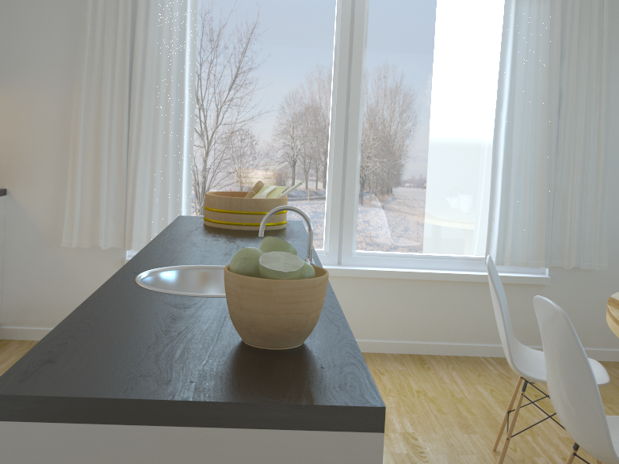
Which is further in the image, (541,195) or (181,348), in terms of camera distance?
(541,195)

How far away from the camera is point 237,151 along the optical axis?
451cm

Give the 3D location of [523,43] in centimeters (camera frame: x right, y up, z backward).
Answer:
(136, 120, -437)

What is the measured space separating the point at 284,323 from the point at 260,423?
0.84ft

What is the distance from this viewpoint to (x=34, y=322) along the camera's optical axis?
14.7 ft

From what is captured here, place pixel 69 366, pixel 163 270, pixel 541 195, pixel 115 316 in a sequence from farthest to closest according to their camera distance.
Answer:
pixel 541 195
pixel 163 270
pixel 115 316
pixel 69 366

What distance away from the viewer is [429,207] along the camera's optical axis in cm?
464

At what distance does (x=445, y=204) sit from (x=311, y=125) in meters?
1.03

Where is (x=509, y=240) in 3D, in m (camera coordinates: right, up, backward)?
(1.27, -0.05, -4.50)

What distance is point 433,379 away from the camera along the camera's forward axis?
13.7 ft

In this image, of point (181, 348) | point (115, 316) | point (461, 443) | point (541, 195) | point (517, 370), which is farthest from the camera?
point (541, 195)

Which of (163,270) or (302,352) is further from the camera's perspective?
(163,270)

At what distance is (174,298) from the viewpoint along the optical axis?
1.72 metres

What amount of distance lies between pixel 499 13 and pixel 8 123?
322cm

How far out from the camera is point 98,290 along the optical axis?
1.74m

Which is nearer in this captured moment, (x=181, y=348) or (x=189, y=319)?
(x=181, y=348)

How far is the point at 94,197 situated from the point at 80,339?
10.3 feet

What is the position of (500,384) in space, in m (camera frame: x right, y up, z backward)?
(1.10, -0.87, -4.17)

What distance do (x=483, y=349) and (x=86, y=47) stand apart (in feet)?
10.4

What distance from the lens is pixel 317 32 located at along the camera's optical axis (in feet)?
14.6

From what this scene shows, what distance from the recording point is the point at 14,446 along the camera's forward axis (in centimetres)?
107

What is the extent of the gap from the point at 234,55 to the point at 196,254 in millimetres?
2410

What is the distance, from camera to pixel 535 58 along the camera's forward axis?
14.4ft
